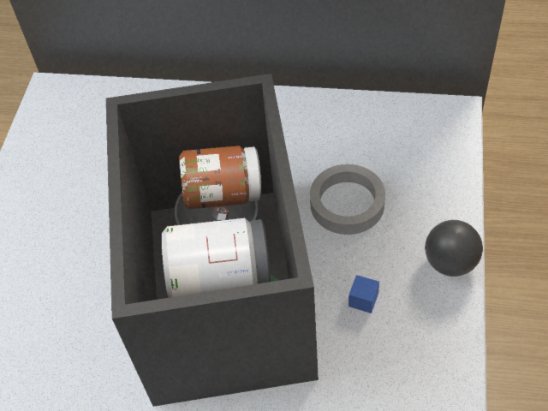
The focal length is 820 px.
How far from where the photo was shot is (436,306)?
1.030 m

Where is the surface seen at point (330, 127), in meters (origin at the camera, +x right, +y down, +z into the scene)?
(0.085, -0.116, 1.218)

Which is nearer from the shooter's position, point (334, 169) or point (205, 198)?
point (205, 198)

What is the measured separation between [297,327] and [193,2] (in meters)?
0.561

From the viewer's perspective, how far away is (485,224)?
2.045 metres

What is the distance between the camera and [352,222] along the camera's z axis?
1.085 meters

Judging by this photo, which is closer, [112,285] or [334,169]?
[112,285]

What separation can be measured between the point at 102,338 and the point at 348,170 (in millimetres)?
400

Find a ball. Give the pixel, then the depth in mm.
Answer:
[454, 247], 1002 mm

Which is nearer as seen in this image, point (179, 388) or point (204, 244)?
point (204, 244)

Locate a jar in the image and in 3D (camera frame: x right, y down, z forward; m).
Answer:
(214, 256), at (-0.064, 0.055, 0.884)

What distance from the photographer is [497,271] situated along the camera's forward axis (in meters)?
1.963

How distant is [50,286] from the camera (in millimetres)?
1084

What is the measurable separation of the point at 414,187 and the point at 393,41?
0.749 ft

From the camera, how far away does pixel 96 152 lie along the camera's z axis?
3.993 ft

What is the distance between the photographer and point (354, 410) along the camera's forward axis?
95.7cm

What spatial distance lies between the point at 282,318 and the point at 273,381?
150 mm

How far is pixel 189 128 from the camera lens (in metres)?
1.019

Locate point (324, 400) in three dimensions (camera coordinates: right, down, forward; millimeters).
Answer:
(59, 230, 967)
